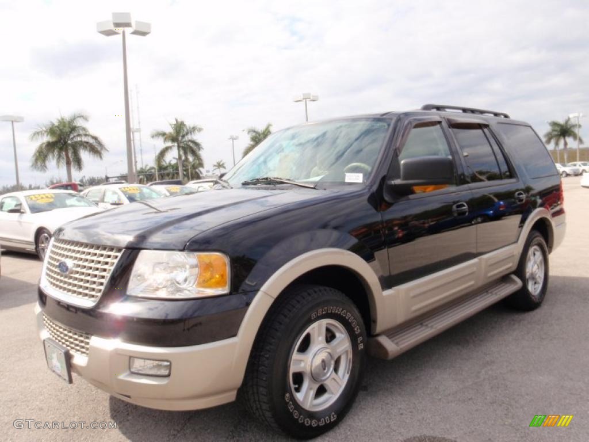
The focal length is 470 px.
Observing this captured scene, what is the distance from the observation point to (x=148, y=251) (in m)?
2.24

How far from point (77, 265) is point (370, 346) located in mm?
1784

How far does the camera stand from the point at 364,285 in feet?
9.27

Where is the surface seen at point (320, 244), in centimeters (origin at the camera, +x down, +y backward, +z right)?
(13, -254, 14)

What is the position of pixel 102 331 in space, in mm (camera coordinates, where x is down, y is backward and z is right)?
(521, -2207, -907)

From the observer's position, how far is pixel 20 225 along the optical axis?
9.64m

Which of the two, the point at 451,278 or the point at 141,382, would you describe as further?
the point at 451,278

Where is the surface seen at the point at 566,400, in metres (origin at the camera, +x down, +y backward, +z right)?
(1.11, -2.88, 1.67)

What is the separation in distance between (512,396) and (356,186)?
1.65 meters

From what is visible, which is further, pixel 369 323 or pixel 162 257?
pixel 369 323

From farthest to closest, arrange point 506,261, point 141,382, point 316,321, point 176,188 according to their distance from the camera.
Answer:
point 176,188
point 506,261
point 316,321
point 141,382

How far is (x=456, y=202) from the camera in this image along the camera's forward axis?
137 inches

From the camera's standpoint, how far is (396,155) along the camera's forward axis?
3207mm

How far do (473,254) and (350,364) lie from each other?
1.56 meters

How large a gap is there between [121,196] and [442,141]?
402 inches

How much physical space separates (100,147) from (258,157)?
34.2m

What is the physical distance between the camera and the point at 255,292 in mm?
2244

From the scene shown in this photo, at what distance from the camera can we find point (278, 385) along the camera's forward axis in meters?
2.32

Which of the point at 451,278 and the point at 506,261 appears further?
the point at 506,261

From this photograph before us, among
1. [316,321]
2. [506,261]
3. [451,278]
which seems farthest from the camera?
[506,261]

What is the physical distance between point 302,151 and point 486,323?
2.42m

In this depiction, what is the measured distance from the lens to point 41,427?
2.79 metres

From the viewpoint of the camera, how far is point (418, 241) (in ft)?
10.3
